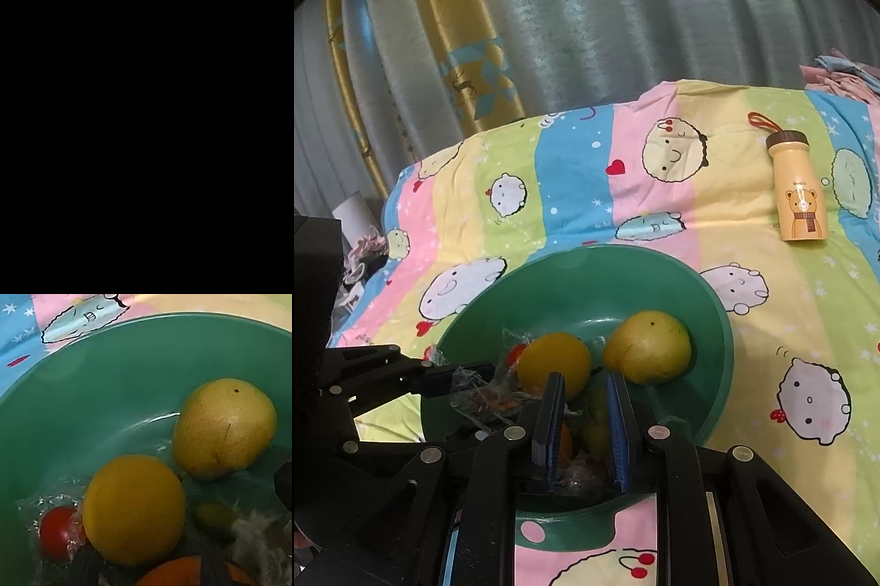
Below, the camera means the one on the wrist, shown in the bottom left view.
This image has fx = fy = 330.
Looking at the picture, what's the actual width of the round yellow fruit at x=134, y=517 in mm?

About 52 mm, judging by the image.

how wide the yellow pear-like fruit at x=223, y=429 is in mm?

Best guess: 53 mm.

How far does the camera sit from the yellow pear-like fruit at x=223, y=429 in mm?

Depth: 171 mm.

